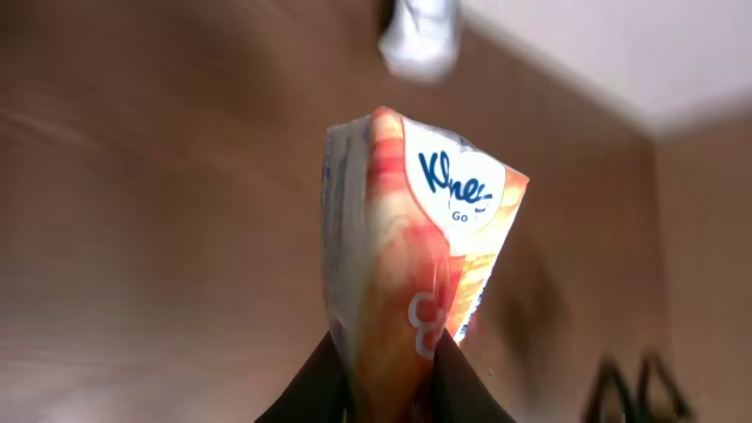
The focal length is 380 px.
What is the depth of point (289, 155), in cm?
42.4
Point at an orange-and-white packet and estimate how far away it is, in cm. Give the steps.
Location: (421, 197)
Endpoints: (343, 362), (440, 129)
Size in pixels = sqrt((440 - 343)**2 + (362 - 129)**2) = 252 px
True size ~ 5.1 cm
Depth = focal length * true size / size in pixels = 380 * 5.1 / 252 = 7.7 cm
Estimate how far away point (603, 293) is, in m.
0.738
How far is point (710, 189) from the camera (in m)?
0.859
